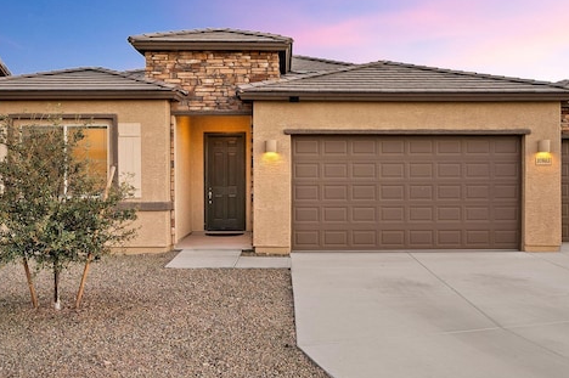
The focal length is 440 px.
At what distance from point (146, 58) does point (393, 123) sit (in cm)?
583

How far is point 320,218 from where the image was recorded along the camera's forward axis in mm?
9154

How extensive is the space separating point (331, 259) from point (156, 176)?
4.00 m

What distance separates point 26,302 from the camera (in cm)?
583

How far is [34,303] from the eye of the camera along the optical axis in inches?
215

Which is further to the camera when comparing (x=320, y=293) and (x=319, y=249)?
(x=319, y=249)

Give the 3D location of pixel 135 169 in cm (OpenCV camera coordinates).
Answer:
(-308, -41, 920)

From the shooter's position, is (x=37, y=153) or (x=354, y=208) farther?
(x=354, y=208)

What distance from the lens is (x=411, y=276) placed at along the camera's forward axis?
7051mm

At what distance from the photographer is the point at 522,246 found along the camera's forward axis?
8.99 meters

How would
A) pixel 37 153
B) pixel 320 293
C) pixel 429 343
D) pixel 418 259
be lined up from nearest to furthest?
pixel 429 343 < pixel 37 153 < pixel 320 293 < pixel 418 259

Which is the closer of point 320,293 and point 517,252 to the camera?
point 320,293

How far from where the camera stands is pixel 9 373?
3.73 m

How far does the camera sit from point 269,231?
29.5 feet

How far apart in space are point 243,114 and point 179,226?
2930mm

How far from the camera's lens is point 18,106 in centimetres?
928

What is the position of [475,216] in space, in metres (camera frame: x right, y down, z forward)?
(4.02, 0.58, 9.08)

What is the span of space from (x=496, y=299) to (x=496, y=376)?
8.05 ft

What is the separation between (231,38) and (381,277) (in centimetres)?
648

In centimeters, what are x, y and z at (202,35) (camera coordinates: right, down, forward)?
(-191, -359, 1024)

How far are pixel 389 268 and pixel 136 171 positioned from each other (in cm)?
542

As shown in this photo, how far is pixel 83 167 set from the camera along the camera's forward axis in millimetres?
5385

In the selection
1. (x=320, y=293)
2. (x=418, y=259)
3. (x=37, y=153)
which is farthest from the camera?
(x=418, y=259)
